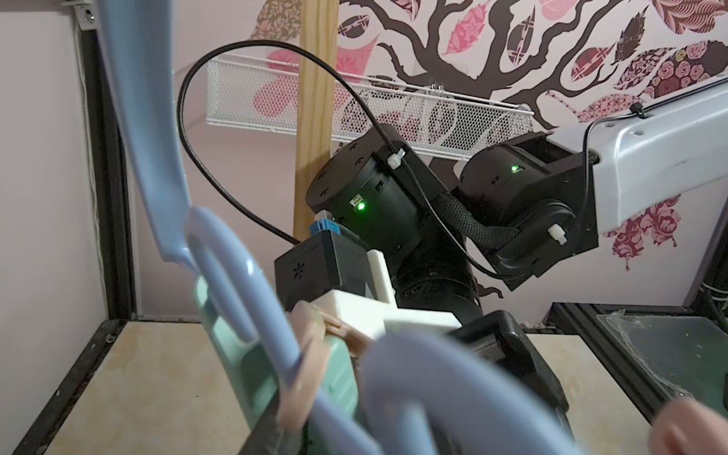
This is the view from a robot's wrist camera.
The spot at pixel column 628, row 46 lies at roughly 58.4 centimeters from the camera.
When the spot at pixel column 542, row 241 and the spot at pixel column 133, row 441 are compared by distance to the camera, the closer is the spot at pixel column 542, row 241.
Looking through the camera, the spot at pixel column 259, row 135 is about 59.1 centimeters away.
distance from the spot at pixel column 268, row 130 to the spot at pixel column 133, row 441 is roughly 37.0 centimeters
The range from the camera to the spot at pixel column 268, row 130 is 55.1 centimeters.
The spot at pixel column 73, row 201 is at a depth of 52.1 centimeters.
Relative to the camera, the spot at pixel column 497, row 62 sits at a depth of 57.3 centimeters.
The distance of the spot at pixel column 542, row 241 from the spot at pixel column 628, row 46 is about 51.9 centimeters.
